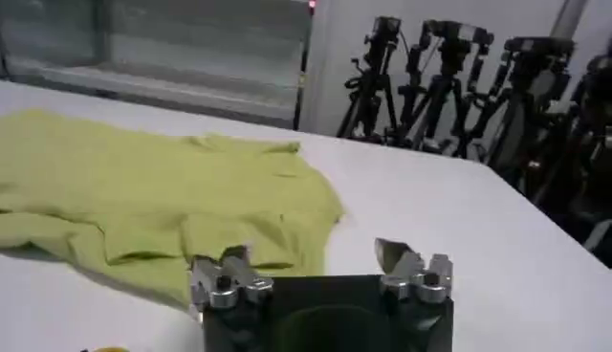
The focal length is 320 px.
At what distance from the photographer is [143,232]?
0.281 meters

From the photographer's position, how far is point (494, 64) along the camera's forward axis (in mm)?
1315

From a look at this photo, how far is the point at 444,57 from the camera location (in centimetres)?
113.4

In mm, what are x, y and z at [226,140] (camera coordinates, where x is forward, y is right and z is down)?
(516, -136, -68)

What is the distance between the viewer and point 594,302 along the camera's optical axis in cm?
29.3

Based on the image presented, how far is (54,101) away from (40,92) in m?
0.078

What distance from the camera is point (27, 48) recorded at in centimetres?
104.8

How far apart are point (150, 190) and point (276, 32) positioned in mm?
1152

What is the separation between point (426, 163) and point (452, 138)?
2.765 feet

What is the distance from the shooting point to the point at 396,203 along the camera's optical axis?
0.419 m

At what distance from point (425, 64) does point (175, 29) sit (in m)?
1.044

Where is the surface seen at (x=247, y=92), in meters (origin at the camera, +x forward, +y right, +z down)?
(1.213, -0.240, -0.344)

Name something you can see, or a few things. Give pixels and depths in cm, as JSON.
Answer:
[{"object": "shirt", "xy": [163, 192], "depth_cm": 35.1}]

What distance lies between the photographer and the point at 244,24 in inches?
51.63

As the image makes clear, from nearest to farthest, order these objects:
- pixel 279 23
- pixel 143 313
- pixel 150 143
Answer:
pixel 143 313
pixel 150 143
pixel 279 23

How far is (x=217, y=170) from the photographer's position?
1.395ft

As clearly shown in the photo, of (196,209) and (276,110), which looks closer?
(196,209)

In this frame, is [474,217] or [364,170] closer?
[474,217]
